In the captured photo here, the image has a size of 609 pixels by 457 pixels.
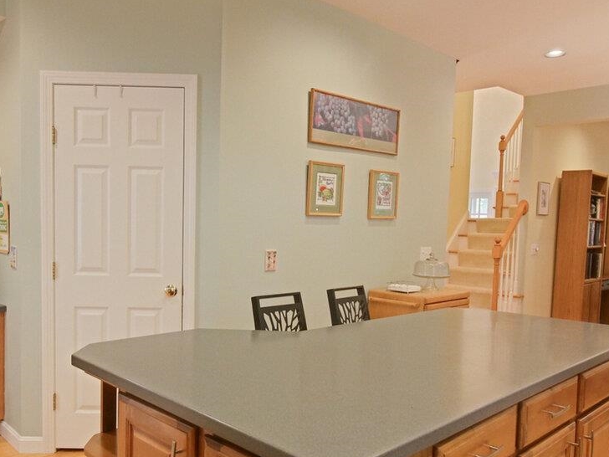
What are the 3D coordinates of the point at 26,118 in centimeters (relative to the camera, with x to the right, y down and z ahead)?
(-156, -61, 310)

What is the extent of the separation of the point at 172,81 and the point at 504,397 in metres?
2.49

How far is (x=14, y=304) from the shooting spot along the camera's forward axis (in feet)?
10.4

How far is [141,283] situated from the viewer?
3.18 m

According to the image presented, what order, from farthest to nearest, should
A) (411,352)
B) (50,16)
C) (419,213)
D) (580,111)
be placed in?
(580,111) → (419,213) → (50,16) → (411,352)

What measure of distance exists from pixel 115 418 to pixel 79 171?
1801 mm

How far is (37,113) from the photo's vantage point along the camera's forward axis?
309 cm

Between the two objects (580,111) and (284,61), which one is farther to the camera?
(580,111)

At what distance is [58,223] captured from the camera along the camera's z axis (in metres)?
3.10

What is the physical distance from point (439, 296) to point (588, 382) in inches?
85.5

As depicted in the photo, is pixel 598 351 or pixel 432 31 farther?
pixel 432 31

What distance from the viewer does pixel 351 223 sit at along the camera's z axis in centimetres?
403

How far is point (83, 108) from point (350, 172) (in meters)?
1.80

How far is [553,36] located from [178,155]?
9.78 feet

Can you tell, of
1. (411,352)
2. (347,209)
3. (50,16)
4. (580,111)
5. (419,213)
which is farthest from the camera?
(580,111)

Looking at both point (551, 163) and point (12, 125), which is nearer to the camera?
point (12, 125)

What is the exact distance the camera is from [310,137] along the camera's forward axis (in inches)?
145

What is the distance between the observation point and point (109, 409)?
5.62ft

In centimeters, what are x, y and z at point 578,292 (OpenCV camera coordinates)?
(301, 73, 646)

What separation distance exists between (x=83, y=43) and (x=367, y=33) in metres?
1.96

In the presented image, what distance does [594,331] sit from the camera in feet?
7.76

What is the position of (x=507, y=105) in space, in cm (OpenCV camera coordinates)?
(289, -175, 856)

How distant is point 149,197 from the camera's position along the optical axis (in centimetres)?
319
